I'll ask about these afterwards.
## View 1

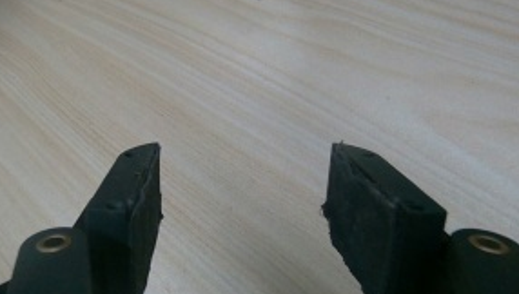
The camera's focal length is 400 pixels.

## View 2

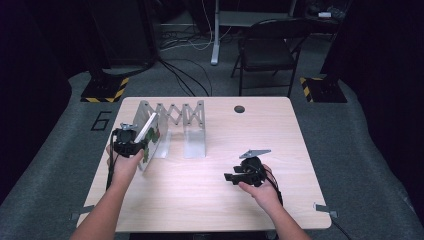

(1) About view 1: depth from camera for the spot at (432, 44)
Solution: 18.6 centimeters.
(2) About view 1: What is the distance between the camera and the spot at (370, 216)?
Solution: 8.1 centimeters.
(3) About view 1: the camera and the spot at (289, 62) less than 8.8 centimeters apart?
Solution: No.
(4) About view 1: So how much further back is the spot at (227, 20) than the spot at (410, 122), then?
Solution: 4.3 centimeters.
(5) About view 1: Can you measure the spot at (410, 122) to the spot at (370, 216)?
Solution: 10.1 centimeters.
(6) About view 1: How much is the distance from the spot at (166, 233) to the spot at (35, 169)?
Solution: 8.3 centimeters.
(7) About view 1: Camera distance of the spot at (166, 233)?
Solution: 16.5 centimeters.
